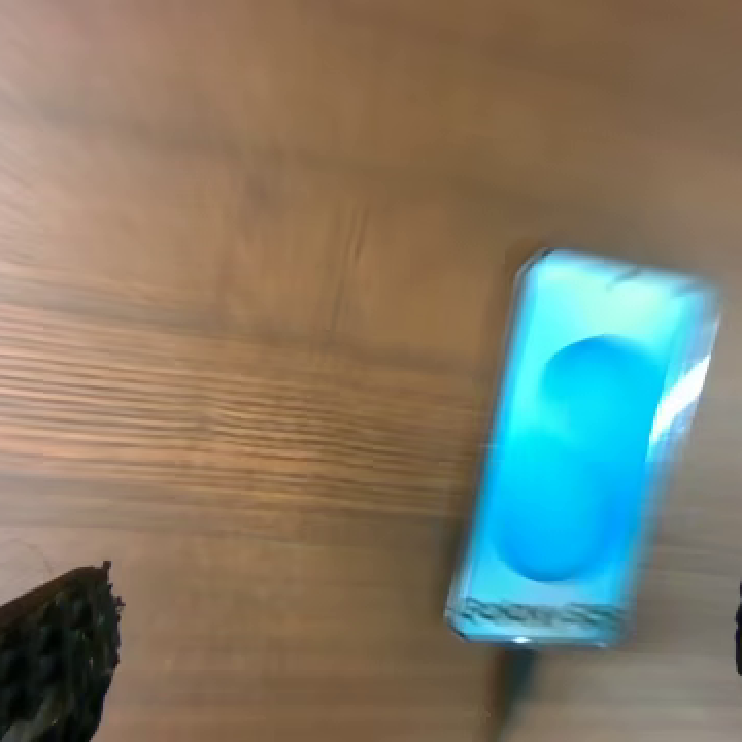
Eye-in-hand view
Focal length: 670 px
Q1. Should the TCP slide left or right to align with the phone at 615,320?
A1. From what I can see, right.

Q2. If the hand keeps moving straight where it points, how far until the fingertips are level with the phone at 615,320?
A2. Around 15 centimeters to go.

